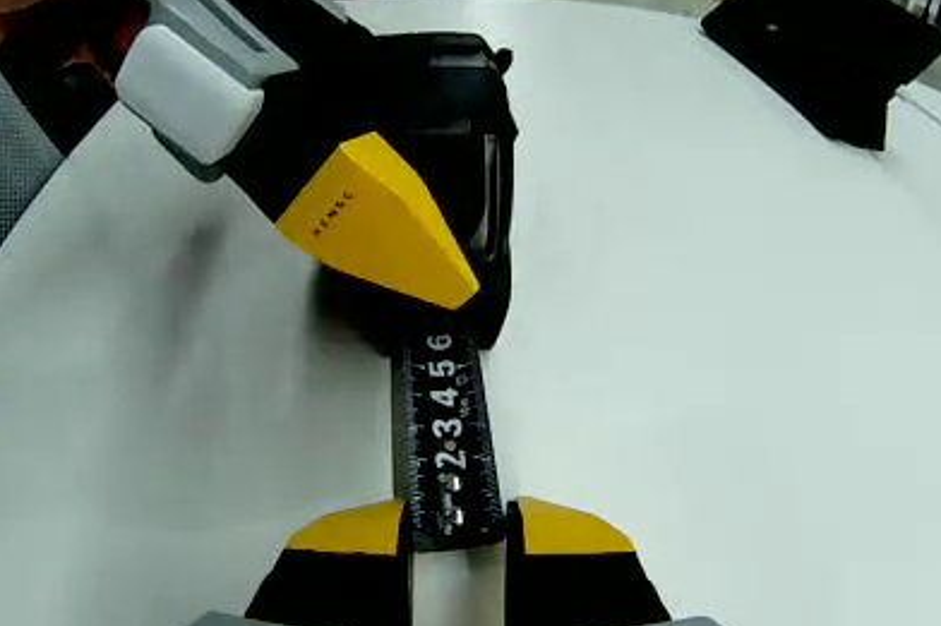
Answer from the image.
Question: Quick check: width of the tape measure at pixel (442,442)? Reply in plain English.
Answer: A gripper closing on the tape measure at pixel (442,442) needs an opening of about 2.4 cm.

